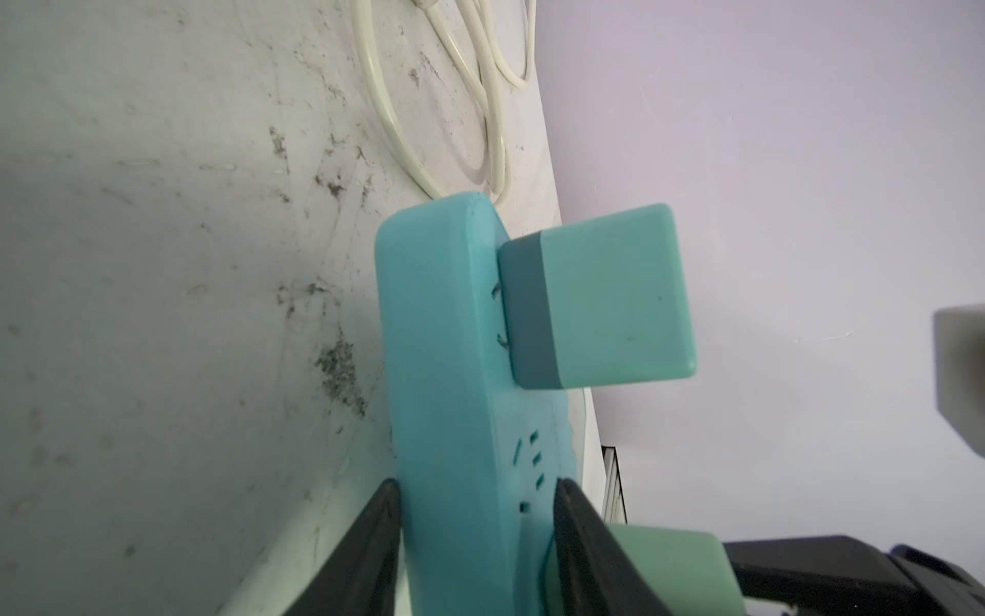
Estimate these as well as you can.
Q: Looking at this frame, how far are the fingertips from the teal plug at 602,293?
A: It measures 0.061 metres.
